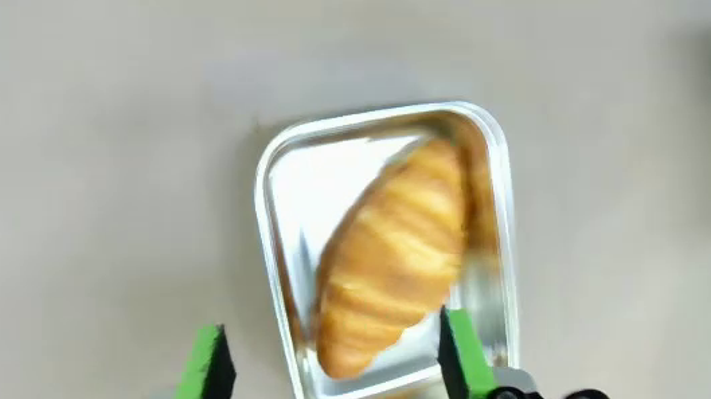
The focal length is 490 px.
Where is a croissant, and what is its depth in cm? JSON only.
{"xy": [395, 250], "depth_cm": 25.0}
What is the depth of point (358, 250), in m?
0.26
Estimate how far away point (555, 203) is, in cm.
31.9
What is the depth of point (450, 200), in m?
0.26
